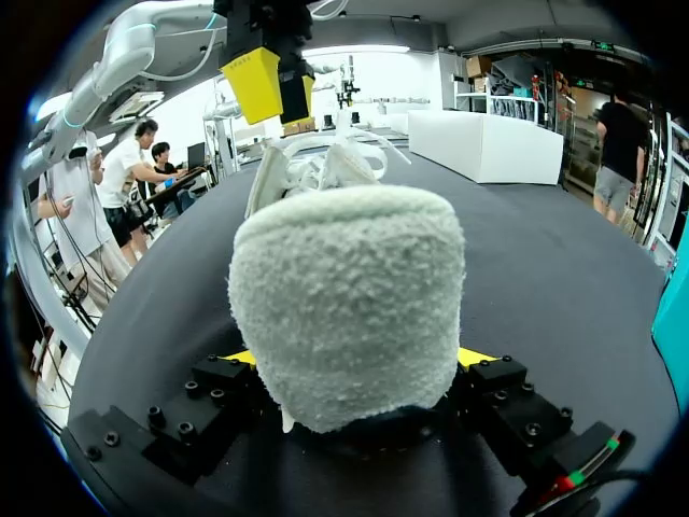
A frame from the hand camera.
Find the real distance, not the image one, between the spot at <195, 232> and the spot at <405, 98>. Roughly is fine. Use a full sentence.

Measured point to point, the spot at <195, 232> and the spot at <405, 98> are 4.1 metres apart.

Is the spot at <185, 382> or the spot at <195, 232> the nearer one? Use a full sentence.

Of the spot at <185, 382> and the spot at <195, 232>, the one in front from the camera's view is the spot at <185, 382>.

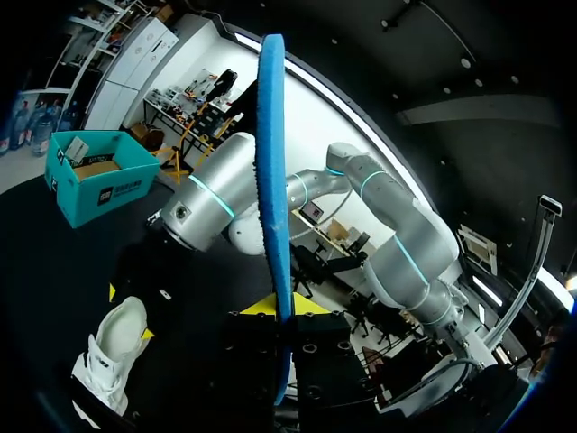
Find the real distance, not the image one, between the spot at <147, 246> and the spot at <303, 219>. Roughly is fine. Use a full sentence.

Measured point to point, the spot at <147, 246> and the spot at <303, 219> are 2.4 metres apart.

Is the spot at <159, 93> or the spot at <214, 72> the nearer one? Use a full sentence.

Of the spot at <159, 93> and the spot at <214, 72>, the one in front from the camera's view is the spot at <159, 93>.

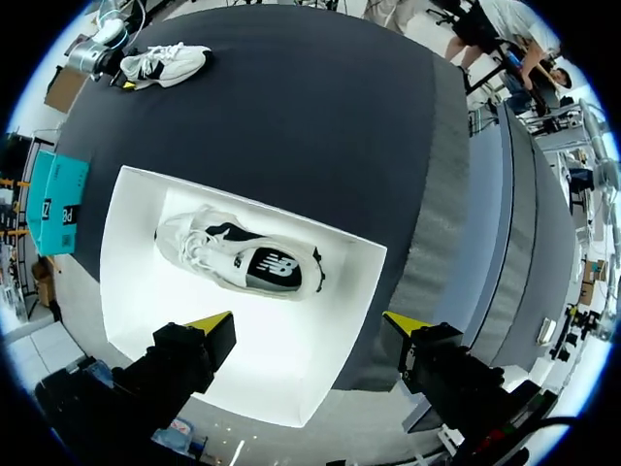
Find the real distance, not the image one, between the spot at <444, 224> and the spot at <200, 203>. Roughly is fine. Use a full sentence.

Measured point to point, the spot at <444, 224> and the spot at <200, 203> are 0.5 metres apart.

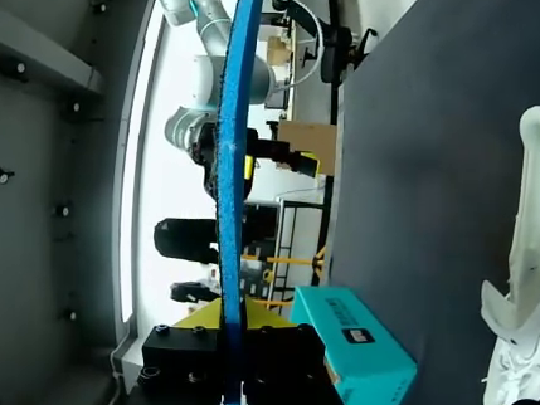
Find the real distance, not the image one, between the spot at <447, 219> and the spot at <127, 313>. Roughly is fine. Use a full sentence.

Measured point to point, the spot at <447, 219> and the spot at <127, 313> are 3.6 metres apart.

